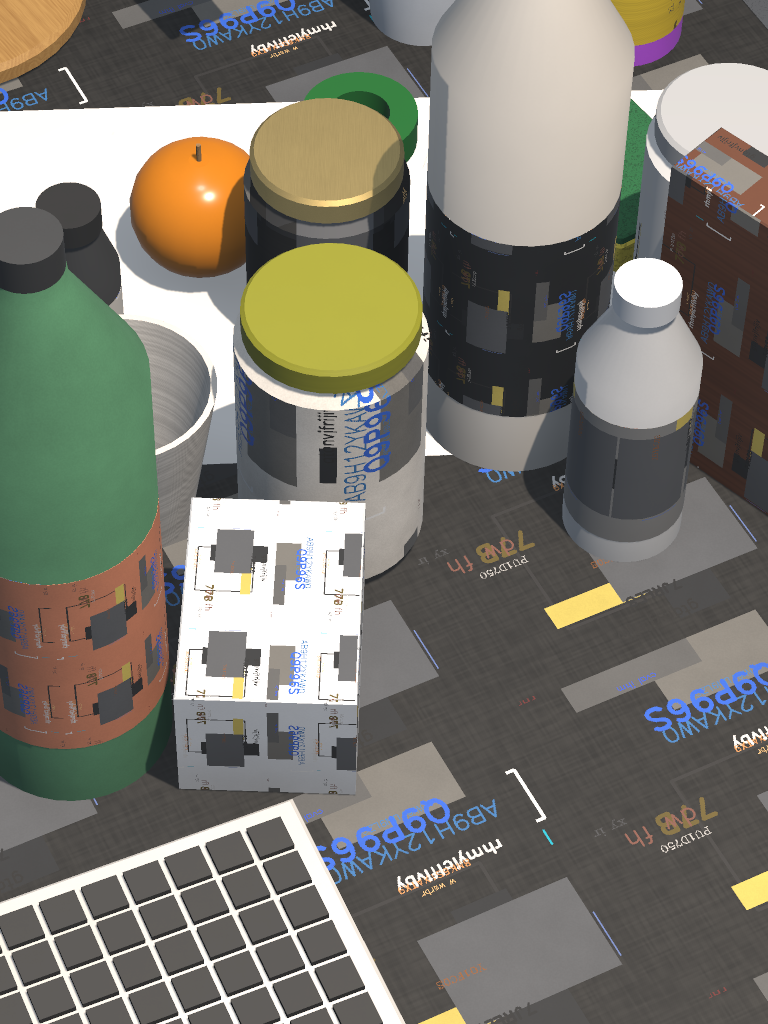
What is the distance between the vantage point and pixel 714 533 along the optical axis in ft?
4.869

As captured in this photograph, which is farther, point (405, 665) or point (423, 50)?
point (423, 50)

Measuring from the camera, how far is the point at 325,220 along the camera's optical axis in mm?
1465

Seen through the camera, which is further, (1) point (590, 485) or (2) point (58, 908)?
(1) point (590, 485)

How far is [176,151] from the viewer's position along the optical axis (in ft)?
5.087

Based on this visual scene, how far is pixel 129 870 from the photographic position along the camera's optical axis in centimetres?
134.0

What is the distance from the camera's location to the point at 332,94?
1.643 metres

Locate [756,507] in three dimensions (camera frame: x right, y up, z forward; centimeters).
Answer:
(17.8, 0.2, 149.3)

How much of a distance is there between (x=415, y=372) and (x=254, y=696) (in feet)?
0.526

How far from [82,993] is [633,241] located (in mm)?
502

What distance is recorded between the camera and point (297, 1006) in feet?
4.262

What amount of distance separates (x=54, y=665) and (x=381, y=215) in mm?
299

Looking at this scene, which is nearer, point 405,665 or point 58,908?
point 58,908

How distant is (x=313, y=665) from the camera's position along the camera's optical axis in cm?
134.6

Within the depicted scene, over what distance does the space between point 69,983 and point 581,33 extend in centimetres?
45.3

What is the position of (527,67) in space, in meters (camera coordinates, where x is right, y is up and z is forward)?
(0.060, 0.187, 1.318)

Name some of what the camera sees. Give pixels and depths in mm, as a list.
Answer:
- jar (335,389): 1353 mm

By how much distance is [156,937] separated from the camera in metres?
1.321
